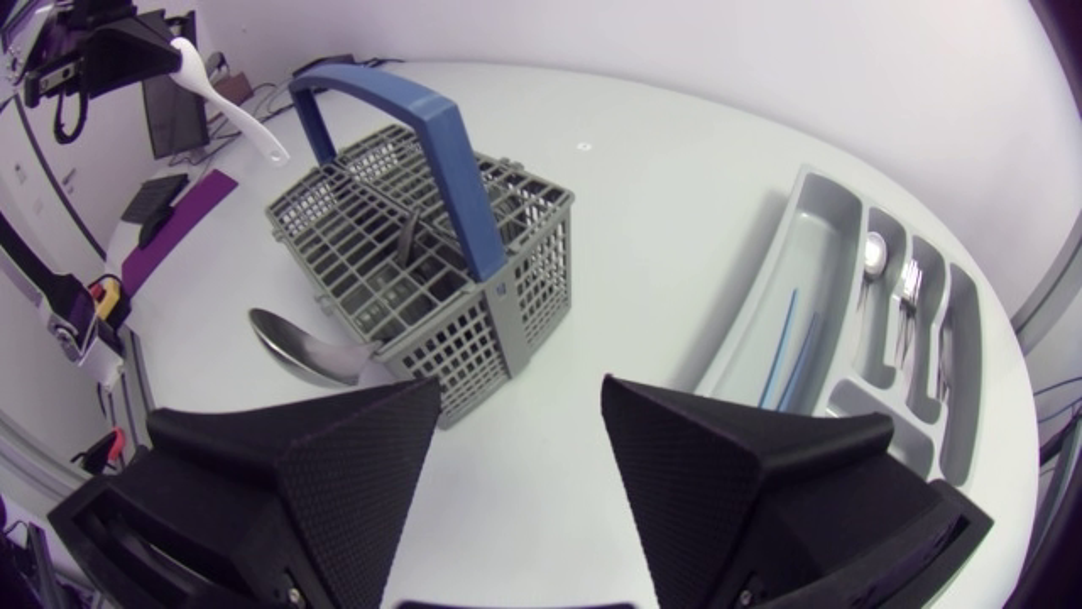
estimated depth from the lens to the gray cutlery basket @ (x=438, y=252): 20 cm
